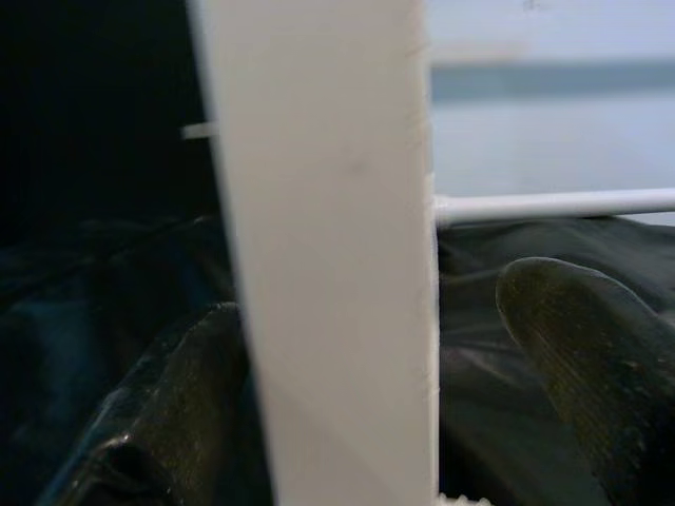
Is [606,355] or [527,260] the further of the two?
[527,260]

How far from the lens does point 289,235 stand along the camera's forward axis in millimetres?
70

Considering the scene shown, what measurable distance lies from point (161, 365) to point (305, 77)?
5.0 cm

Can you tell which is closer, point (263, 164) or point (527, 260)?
point (263, 164)

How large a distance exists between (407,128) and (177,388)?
2.09 inches

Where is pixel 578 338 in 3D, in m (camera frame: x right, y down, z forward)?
(0.039, 0.015, 0.070)

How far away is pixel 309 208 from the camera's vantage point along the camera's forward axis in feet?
0.226

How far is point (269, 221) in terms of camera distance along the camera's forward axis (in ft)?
0.230

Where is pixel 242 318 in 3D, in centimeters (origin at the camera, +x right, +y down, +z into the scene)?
(-1.8, 1.4, 8.0)

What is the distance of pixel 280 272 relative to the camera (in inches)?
2.85

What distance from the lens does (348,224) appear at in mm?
70

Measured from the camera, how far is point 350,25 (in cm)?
6.2

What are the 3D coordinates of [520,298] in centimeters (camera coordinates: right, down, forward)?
(3.8, 1.1, 8.9)

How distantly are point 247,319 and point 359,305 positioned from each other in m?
0.020

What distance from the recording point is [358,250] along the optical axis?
0.072 meters

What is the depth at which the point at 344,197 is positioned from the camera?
2.71 inches

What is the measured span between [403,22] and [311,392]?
6.4cm

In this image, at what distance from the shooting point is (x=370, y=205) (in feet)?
0.228

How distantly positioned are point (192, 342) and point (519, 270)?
67 mm

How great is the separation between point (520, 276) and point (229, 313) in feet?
0.197
